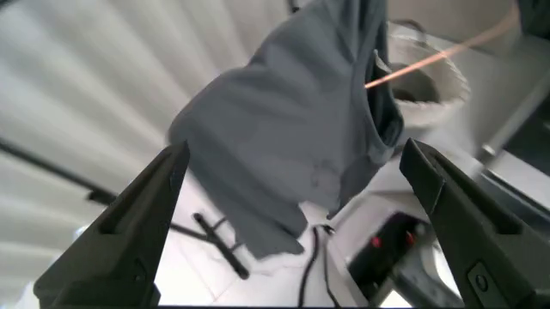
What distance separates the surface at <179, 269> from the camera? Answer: about 1270 millimeters
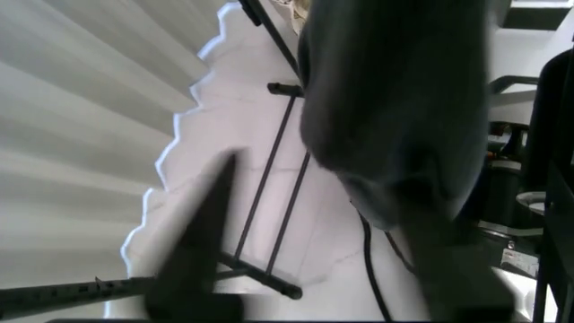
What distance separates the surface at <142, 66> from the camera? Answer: about 1083 millimeters
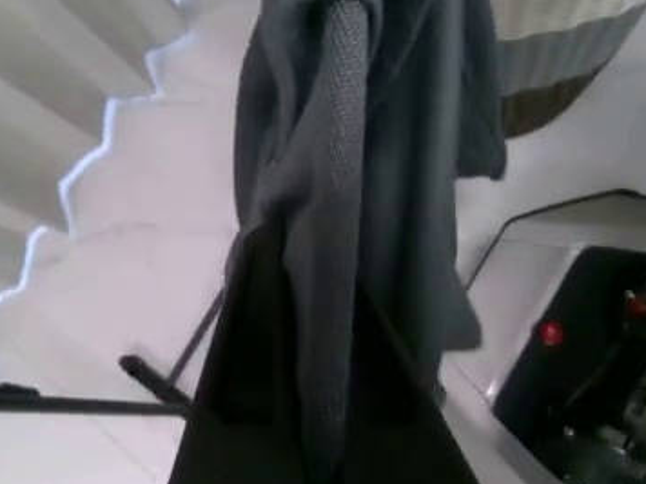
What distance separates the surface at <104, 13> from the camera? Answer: about 1251 millimeters
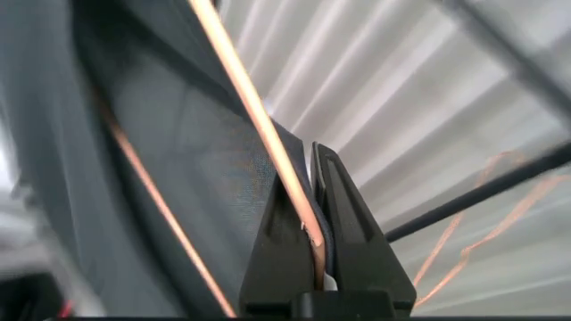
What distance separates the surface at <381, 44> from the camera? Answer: about 1052 millimeters
